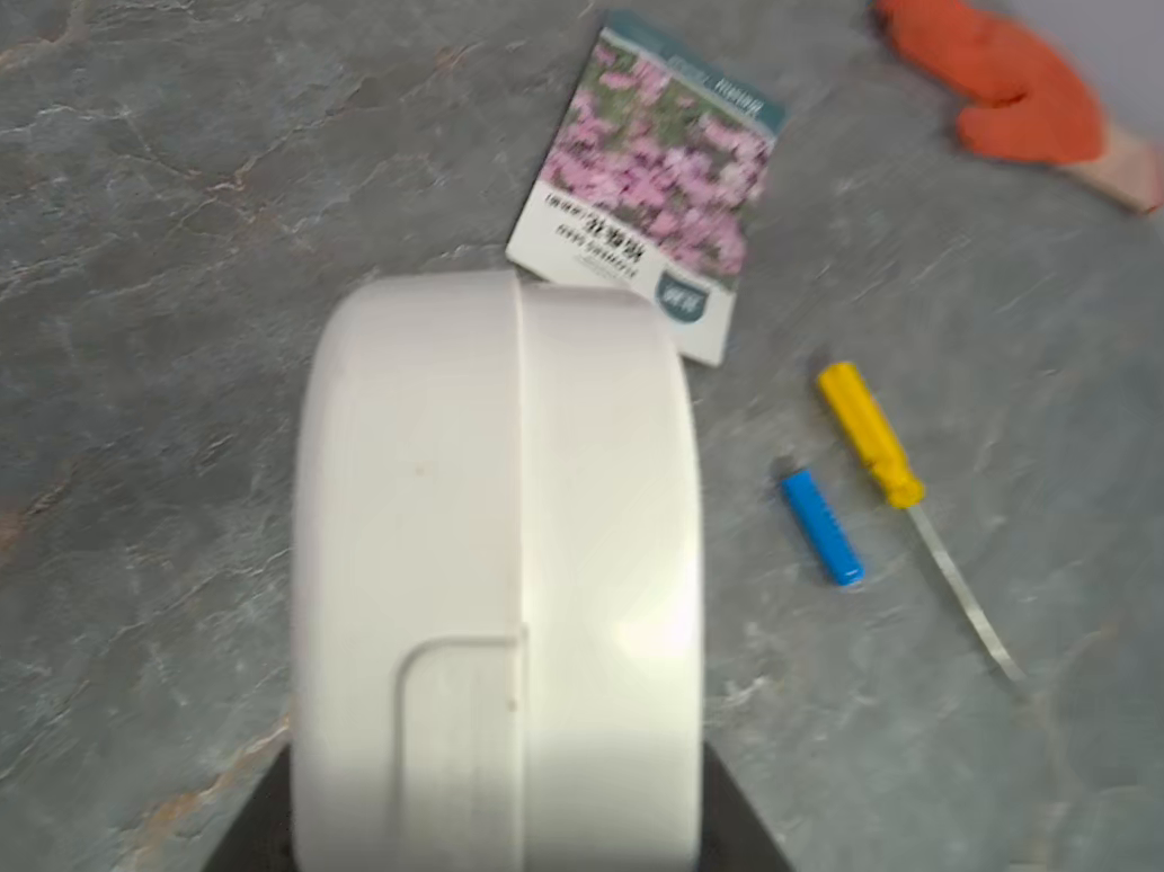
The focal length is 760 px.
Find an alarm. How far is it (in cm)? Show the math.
Location: (499, 572)
Opposite edges: (292, 652), (703, 652)
Apparent size = 703 - 292 = 411 px
Physical size ≈ 3.6 cm
Depth = focal length · physical size / apparent size = 760 · 3.6 / 411 = 6.7 cm
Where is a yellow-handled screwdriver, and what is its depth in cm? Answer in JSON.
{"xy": [872, 432], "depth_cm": 35.3}
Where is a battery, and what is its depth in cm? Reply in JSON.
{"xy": [820, 528], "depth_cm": 33.1}
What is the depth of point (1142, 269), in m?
0.490
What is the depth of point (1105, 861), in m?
0.324
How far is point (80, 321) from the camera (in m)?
0.281
